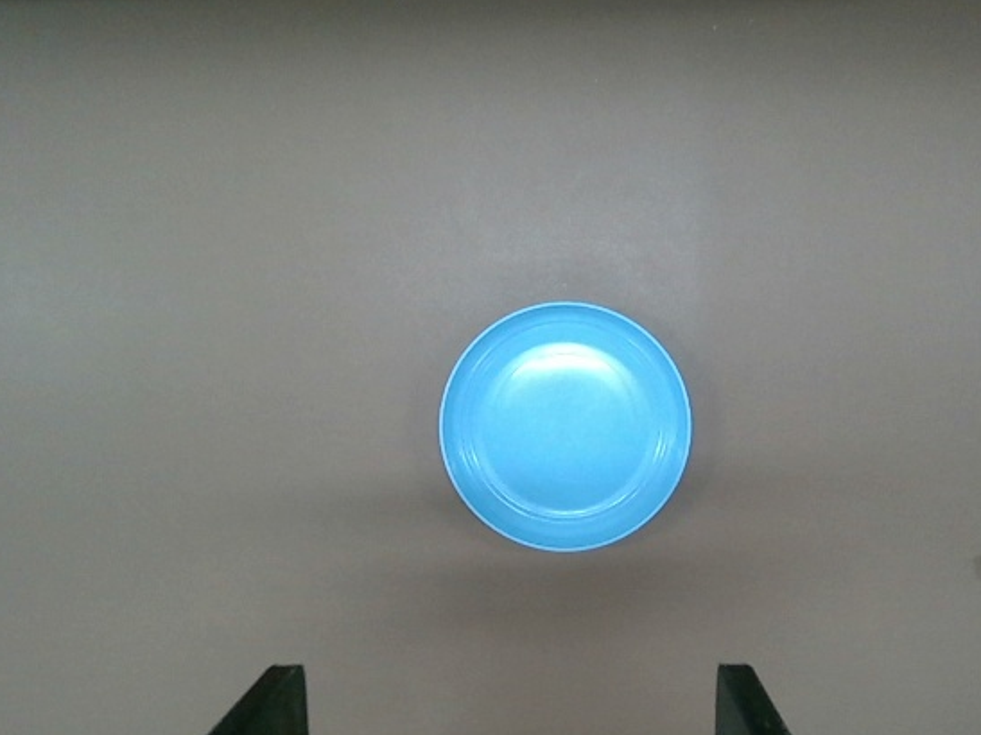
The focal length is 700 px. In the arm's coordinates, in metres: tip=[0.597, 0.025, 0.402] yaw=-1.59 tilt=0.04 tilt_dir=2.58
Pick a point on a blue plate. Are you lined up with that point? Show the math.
Blue plate: at (565, 429)
Going straight down, the gripper lands at: (555, 433)
Error right in the image ≈ 0.009 m
Error up in the image ≈ 0.003 m
Image right, in the arm's axes = (cos(yaw), sin(yaw)) = (cos(-1.59), sin(-1.59)) = (-0.019, -1.000)
Image up, in the arm's axes = (-sin(yaw), cos(yaw)) = (1.000, -0.019)
Move = error right × image right + error up × image up = 0.009 × (-0.019, -1.000) + 0.003 × (1.000, -0.019) = (0.003, -0.009) m
New position = tip + move = (0.597, 0.025) + (0.003, -0.009) = (0.600, 0.016) m
Length of the move = √(0.003² + (-0.009)²) = 0.009 m
Lined up (within 0.02 m)? 0.009 < 0.02, so yes
